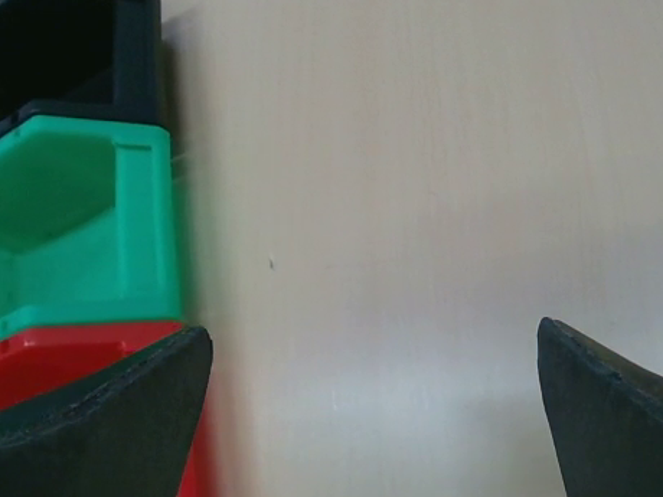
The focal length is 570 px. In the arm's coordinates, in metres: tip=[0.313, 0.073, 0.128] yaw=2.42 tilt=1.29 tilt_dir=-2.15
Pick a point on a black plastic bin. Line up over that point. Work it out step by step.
Black plastic bin: pixel (67, 43)
Spot straight below the gripper: (493, 393)
Offset right in the picture: about -0.267 m
Offset up in the picture: about 0.252 m
Picture right, in the arm's axes = (cos(yaw), sin(yaw)) = (cos(2.42), sin(2.42)) = (-0.751, 0.661)
Picture up, in the arm's axes = (-sin(yaw), cos(yaw)) = (-0.661, -0.751)
Move = offset right * picture right + offset up * picture up = -0.267 * (-0.751, 0.661) + 0.252 * (-0.661, -0.751) = (0.034, -0.366) m
New position = tip + move = (0.313, 0.073) + (0.034, -0.366) = (0.347, -0.293) m
Distance to move = sqrt(0.034^2 + (-0.366)^2) = 0.368 m
Lined up before the move (within 0.02 m)? 0.368 >= 0.02, so no
